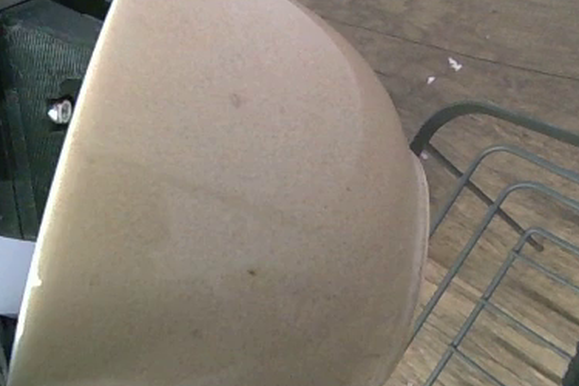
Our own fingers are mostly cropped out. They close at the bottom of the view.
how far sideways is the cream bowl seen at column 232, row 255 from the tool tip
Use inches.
left by 0.3 inches
